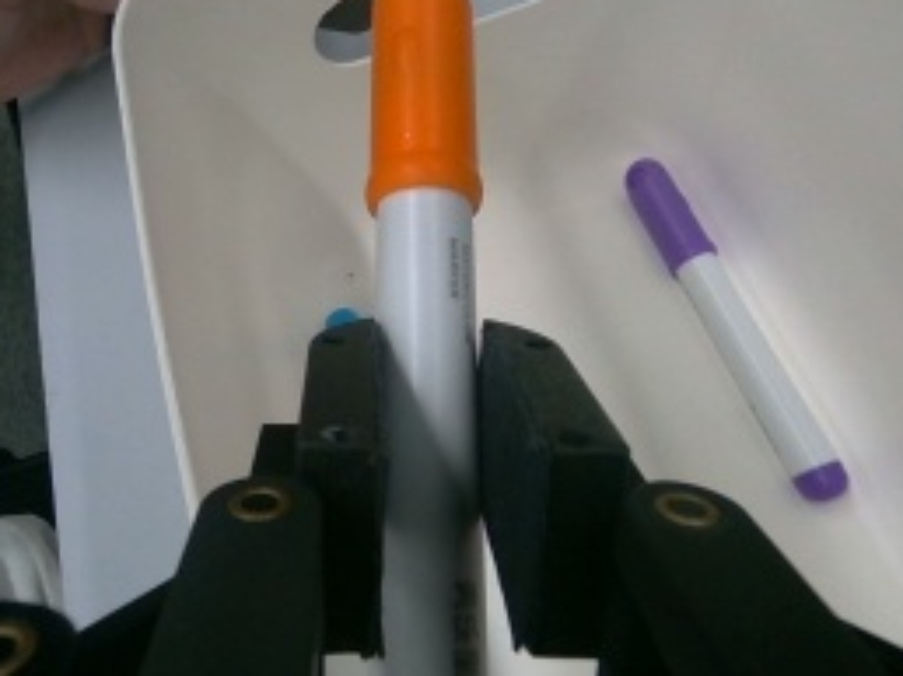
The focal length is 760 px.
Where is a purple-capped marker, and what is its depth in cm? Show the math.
Pixel: (740, 334)
Opposite edges: (636, 162), (832, 497)
Apparent span = √((832 − 636)² + (497 − 162)²) = 388 px
Physical span ≈ 13.3 cm
Depth = focal length × physical span / apparent span = 760 × 13.3 / 388 = 26.1 cm
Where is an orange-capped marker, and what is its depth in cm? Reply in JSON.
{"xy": [421, 236], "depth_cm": 10.6}
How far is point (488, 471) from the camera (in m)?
0.092
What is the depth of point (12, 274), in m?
1.206
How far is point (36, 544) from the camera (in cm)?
38.5
